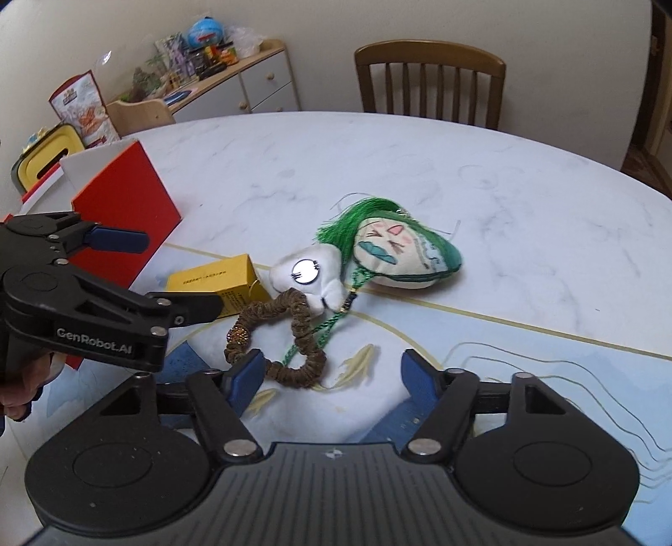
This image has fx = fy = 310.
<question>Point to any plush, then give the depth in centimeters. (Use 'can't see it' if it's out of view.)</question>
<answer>(311, 277), 20.4 cm</answer>
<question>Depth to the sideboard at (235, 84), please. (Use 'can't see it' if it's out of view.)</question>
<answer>71.6 cm</answer>
